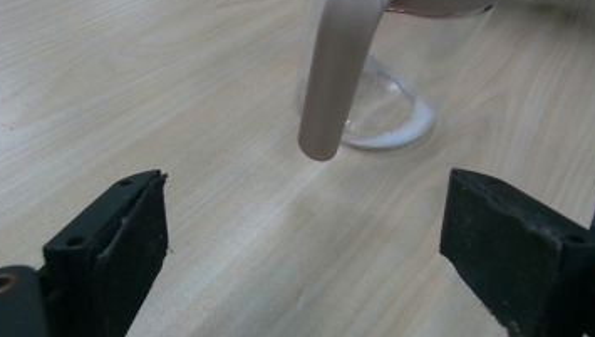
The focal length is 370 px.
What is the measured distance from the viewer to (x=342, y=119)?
0.458ft

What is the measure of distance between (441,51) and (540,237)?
105 millimetres

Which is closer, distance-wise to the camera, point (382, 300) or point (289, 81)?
point (382, 300)

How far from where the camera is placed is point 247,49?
0.239 meters

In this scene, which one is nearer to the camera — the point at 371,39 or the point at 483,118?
the point at 371,39

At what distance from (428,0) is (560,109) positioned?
161mm

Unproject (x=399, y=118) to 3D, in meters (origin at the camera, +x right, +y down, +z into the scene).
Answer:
(0.049, -0.024, 0.178)

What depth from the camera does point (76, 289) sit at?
6.1cm

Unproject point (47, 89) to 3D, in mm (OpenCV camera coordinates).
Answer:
(-141, -44, 195)

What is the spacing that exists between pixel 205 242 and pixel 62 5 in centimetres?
22.2

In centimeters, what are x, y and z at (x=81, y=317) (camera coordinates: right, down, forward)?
(-3.9, 2.7, 6.3)

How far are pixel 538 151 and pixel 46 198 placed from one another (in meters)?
0.250

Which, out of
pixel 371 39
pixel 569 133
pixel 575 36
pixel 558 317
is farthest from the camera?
pixel 575 36

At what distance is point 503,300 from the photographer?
78mm

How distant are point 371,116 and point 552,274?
118 millimetres

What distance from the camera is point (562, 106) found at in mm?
234

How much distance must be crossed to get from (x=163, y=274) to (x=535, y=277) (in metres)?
0.121

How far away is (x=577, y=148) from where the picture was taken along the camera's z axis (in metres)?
0.212

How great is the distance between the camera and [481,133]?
8.32 inches

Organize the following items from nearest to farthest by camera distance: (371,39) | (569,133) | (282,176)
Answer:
(371,39)
(282,176)
(569,133)

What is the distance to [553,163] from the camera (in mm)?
202

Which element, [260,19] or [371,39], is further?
[260,19]

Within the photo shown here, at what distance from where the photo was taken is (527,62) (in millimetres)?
263
